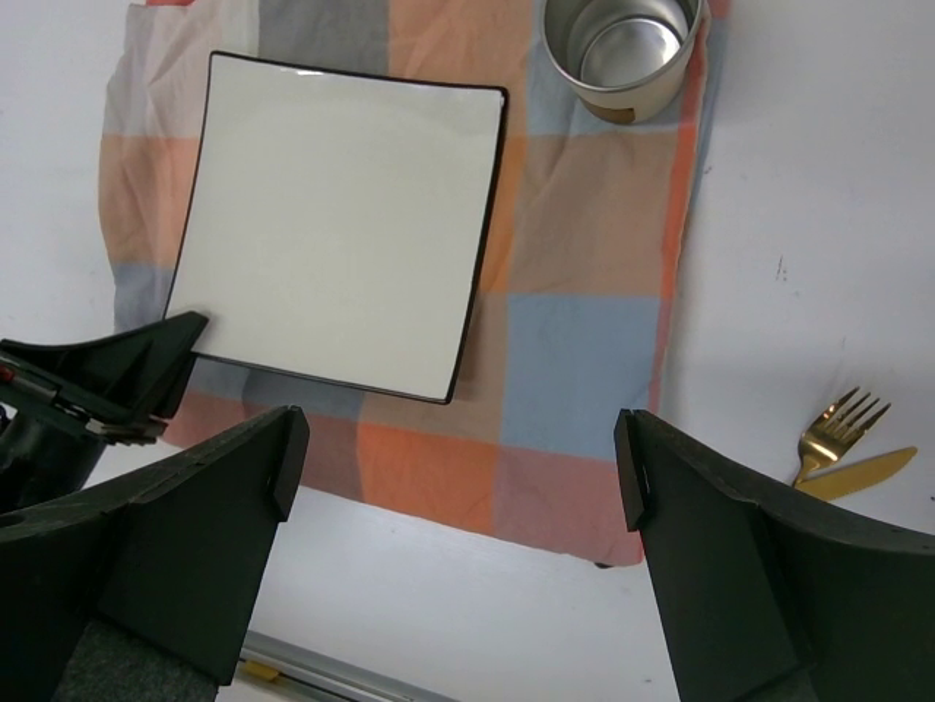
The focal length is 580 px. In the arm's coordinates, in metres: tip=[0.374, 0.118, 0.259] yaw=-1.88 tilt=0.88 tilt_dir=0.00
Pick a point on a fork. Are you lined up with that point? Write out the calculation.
Fork: at (829, 438)
Where the gripper would land, going straight down: (602, 362)
Offset right in the image ~ 0.130 m
Offset up in the image ~ -0.042 m
Image right, in the arm's axes = (cos(yaw), sin(yaw)) = (cos(-1.88), sin(-1.88)) = (-0.304, -0.953)
Image up, in the arm's axes = (-sin(yaw), cos(yaw)) = (0.953, -0.304)
Move = offset right * image right + offset up * image up = 0.130 * (-0.304, -0.953) + (-0.042) * (0.953, -0.304) = (-0.080, -0.111) m
Target = tip + move = (0.374, 0.118) + (-0.080, -0.111) = (0.294, 0.007) m
Length of the move = sqrt((-0.080)**2 + (-0.111)**2) = 0.137 m
Lined up (within 0.02 m)? 0.137 >= 0.02, so no
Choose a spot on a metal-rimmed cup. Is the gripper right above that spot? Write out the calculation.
Metal-rimmed cup: at (621, 51)
Where the gripper would land, going straight down: (602, 362)
Offset right in the image ~ 0.010 m
Offset up in the image ~ 0.193 m
Image right, in the arm's axes = (cos(yaw), sin(yaw)) = (cos(-1.88), sin(-1.88)) = (-0.304, -0.953)
Image up, in the arm's axes = (-sin(yaw), cos(yaw)) = (0.953, -0.304)
Move = offset right * image right + offset up * image up = 0.010 * (-0.304, -0.953) + 0.193 * (0.953, -0.304) = (0.181, -0.068) m
Target = tip + move = (0.374, 0.118) + (0.181, -0.068) = (0.555, 0.050) m
Length of the move = sqrt(0.181**2 + (-0.068)**2) = 0.193 m
Lined up (within 0.02 m)? 0.193 >= 0.02, so no
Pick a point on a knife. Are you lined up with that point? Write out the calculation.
Knife: at (871, 471)
Where the gripper would land, going straight down: (602, 362)
Offset right in the image ~ 0.153 m
Offset up in the image ~ -0.060 m
Image right, in the arm's axes = (cos(yaw), sin(yaw)) = (cos(-1.88), sin(-1.88)) = (-0.304, -0.953)
Image up, in the arm's axes = (-sin(yaw), cos(yaw)) = (0.953, -0.304)
Move = offset right * image right + offset up * image up = 0.153 * (-0.304, -0.953) + (-0.060) * (0.953, -0.304) = (-0.104, -0.128) m
Target = tip + move = (0.374, 0.118) + (-0.104, -0.128) = (0.270, -0.010) m
Length of the move = sqrt((-0.104)**2 + (-0.128)**2) = 0.165 m
Lined up (within 0.02 m)? 0.165 >= 0.02, so no
